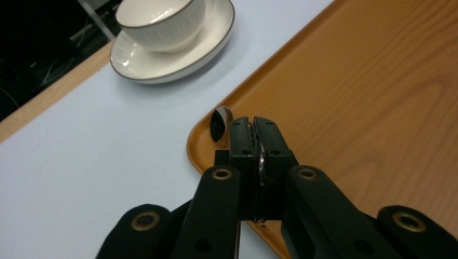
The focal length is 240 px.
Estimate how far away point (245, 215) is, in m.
0.086
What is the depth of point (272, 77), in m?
0.262
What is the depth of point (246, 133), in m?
0.104
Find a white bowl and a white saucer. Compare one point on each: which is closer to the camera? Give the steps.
White bowl: pixel (161, 23), depth ≈ 25.6 cm
White saucer: pixel (147, 67), depth ≈ 32.3 cm
Compare the depths: 25.6 < 32.3
Answer: white bowl
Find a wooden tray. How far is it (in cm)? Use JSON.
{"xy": [355, 87], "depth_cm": 22.7}
